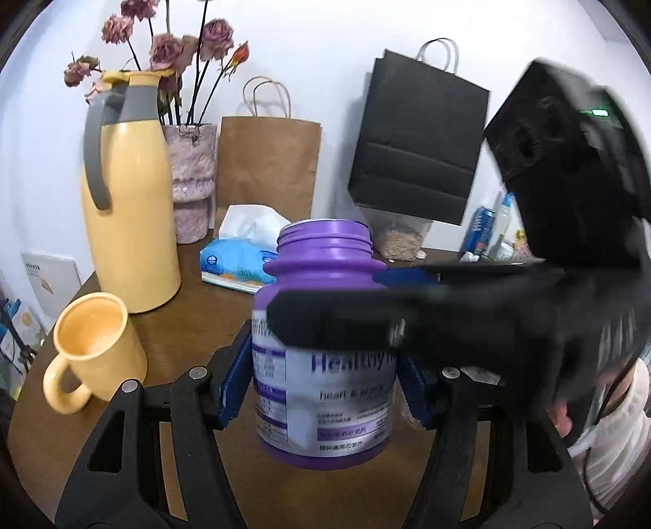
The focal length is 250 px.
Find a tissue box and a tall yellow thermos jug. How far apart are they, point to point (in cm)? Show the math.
Tissue box: at (231, 263), depth ≈ 34.7 cm
Tall yellow thermos jug: at (127, 204), depth ≈ 21.3 cm
Offset across the image ≈ 10.9 cm
Depth offset = 34.7 - 21.3 = 13.4 cm
Total distance = √(offset across the image² + depth offset²) = √(10.9² + 13.4²) = 17.3 cm
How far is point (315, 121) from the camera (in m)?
0.483
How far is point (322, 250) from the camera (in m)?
0.094
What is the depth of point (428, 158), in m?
0.431
